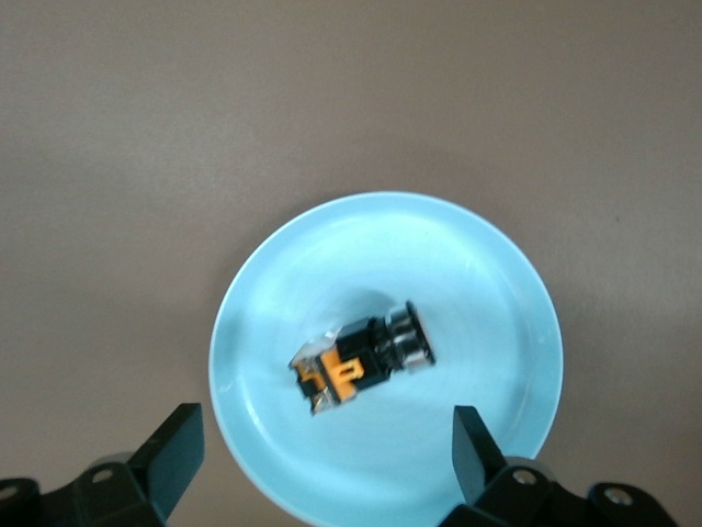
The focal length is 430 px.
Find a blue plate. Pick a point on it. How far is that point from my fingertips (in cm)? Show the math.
Where the fingertips would meet: at (327, 429), depth ≈ 16.4 cm
Blue plate: at (366, 461), depth ≈ 24.3 cm
Ahead = object depth - fingertip depth = 24.3 - 16.4 = 7.9 cm
Right of the fingertips ≈ 1.7 cm
Down from the fingertips ≈ 4.9 cm
Straight-line distance = √(ahead² + right² + down²) = √(7.9² + 1.7² + 4.9²) = 9.5 cm
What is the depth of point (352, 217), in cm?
22.7
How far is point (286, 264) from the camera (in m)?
0.230
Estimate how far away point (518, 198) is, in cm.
23.7
